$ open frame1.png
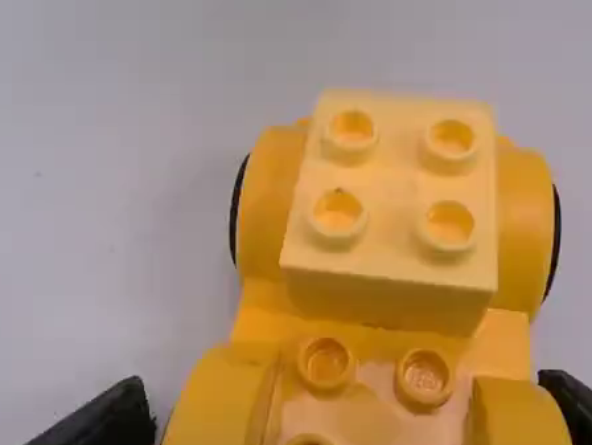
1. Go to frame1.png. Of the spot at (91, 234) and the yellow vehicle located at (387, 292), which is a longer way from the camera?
The spot at (91, 234).
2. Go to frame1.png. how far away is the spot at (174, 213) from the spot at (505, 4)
0.125 metres.
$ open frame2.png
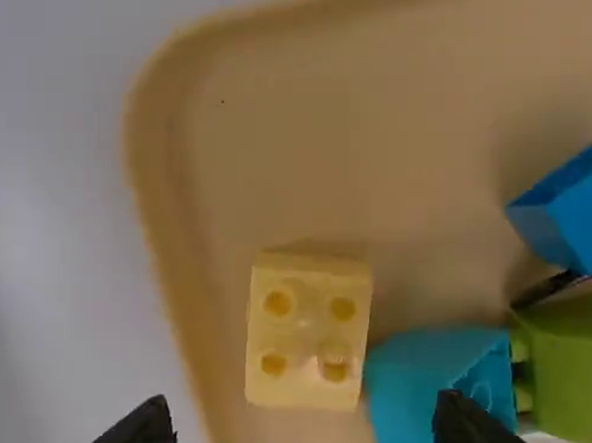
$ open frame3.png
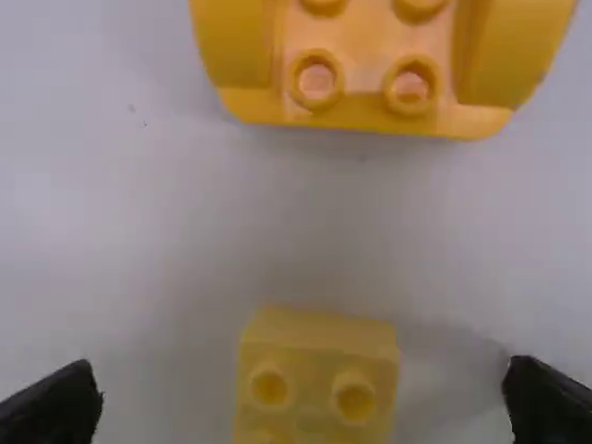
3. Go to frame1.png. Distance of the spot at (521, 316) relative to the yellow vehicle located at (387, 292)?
0.028 metres.
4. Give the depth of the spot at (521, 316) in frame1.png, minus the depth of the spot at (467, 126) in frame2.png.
-0.049 metres.
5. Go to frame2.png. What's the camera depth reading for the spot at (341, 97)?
0.135 metres.
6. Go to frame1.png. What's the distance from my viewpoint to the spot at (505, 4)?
0.163 metres.
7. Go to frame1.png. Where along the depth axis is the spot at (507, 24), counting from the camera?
0.157 metres.
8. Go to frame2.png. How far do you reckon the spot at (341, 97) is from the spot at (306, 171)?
0.023 metres.
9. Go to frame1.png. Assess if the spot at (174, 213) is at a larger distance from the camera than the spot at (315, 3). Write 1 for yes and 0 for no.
0
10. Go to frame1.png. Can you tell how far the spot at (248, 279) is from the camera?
0.094 metres.
